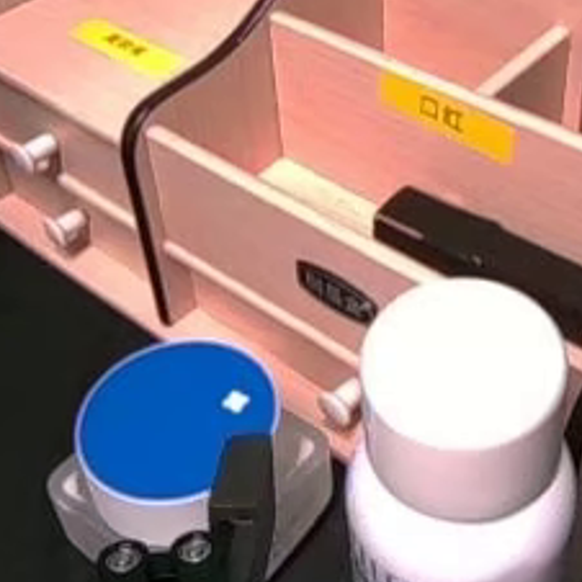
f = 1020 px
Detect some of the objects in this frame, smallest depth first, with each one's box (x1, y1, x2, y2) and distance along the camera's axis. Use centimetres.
- blue lid jar: [75, 340, 281, 546], 26.3 cm
- clear plastic box: [46, 412, 332, 579], 28.5 cm

